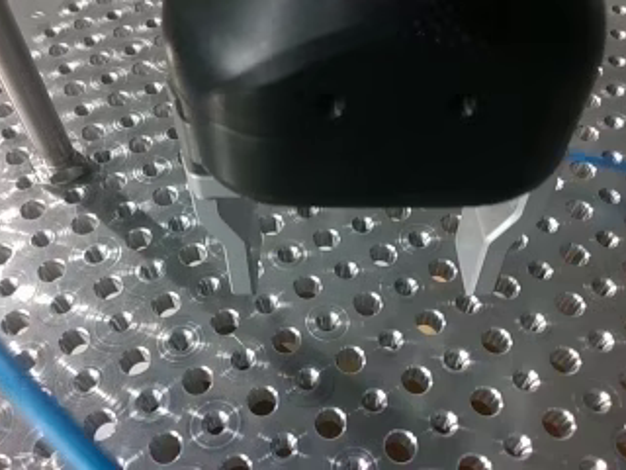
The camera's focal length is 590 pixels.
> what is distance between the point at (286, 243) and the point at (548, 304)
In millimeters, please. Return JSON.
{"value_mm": 86}
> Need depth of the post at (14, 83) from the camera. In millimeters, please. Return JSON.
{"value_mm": 181}
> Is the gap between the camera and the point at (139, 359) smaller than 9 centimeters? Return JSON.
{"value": false}
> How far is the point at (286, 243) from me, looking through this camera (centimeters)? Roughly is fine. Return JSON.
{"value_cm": 20}
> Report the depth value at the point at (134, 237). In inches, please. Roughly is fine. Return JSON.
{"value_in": 8}
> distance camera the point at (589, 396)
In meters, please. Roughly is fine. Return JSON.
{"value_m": 0.17}
